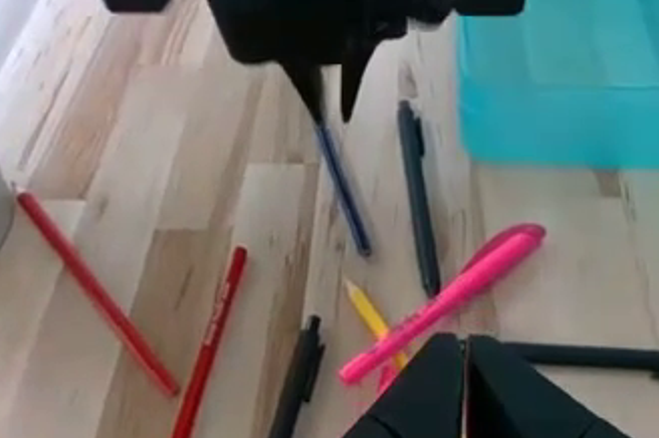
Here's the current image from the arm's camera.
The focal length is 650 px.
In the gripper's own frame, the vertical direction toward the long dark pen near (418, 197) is down.
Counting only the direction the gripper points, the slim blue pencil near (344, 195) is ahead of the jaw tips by 26.4 cm.
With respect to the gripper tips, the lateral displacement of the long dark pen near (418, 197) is 0.8 cm to the left.
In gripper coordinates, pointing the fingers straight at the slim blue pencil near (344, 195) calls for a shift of 5.0 cm to the left and 4.0 cm down.
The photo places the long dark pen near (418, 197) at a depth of 36.9 cm.
